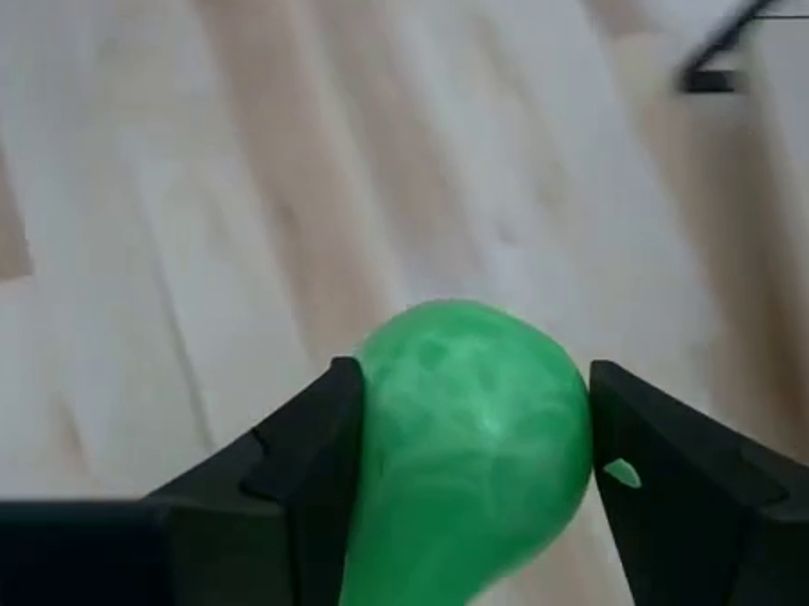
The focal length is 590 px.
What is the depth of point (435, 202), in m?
0.249
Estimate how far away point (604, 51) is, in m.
0.278
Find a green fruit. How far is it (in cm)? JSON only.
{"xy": [479, 441], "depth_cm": 8.6}
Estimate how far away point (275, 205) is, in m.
0.238
